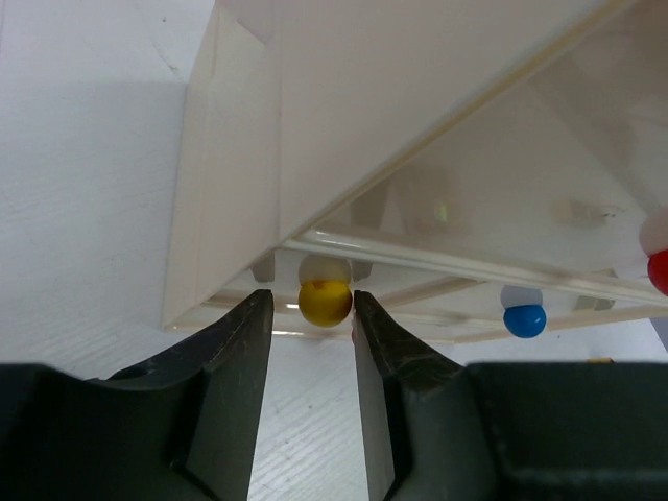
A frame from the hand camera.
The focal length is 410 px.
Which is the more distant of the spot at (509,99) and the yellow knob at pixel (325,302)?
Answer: yellow knob at pixel (325,302)
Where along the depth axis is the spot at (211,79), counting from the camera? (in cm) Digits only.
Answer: 19.7
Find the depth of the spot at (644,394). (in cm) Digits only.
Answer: 3.2
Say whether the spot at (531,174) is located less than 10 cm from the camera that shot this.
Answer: yes
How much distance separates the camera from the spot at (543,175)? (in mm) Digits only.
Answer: 71
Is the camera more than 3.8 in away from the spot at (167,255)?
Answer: yes
